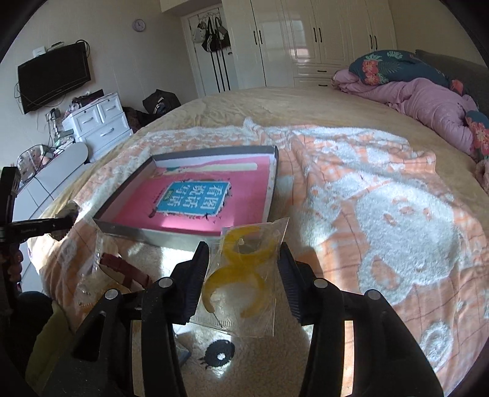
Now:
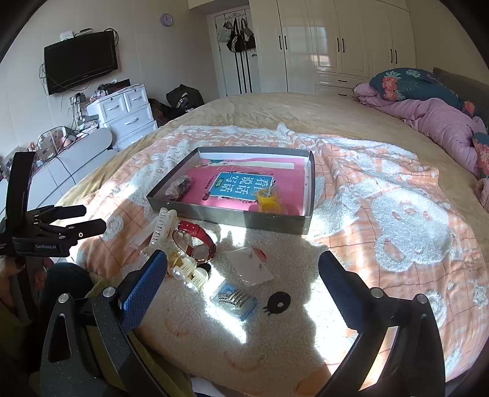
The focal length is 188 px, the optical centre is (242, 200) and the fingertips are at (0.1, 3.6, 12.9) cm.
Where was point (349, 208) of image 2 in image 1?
[323, 216]
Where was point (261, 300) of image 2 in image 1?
[197, 349]
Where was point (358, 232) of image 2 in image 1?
[335, 252]
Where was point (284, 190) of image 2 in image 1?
[242, 198]
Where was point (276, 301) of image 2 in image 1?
[215, 351]
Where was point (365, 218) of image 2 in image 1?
[346, 229]
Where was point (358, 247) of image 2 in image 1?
[334, 275]
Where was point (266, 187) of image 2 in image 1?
[220, 196]
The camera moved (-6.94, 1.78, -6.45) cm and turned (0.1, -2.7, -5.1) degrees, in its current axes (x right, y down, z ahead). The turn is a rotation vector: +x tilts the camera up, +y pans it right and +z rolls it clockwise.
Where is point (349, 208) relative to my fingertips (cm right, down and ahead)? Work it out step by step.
Same point in image 1: (323, 216)
Lens distortion: too large to triangulate
Depth by eye ~ 28.3 cm
Right of the camera ~ 18.1 cm
Down from the camera ~ 1.3 cm
Offset = (right, down, depth) - fingertips = (18.1, 1.3, 28.3) - (0.1, 3.6, 12.9) = (18.0, -2.3, 15.4) cm
Would closing now pinch that exact spot? no
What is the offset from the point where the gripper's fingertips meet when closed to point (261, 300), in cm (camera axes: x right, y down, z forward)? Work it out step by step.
Same point in image 1: (197, 349)
Lens distortion: too large to triangulate
Depth by eye ~ 19.8 cm
Right of the camera ~ 2.2 cm
Down from the camera ~ 11.7 cm
Offset = (right, down, depth) - fingertips = (2.2, 11.7, 19.8) - (0.1, 3.6, 12.9) = (2.1, 8.1, 6.9) cm
Would closing now pinch that exact spot? no
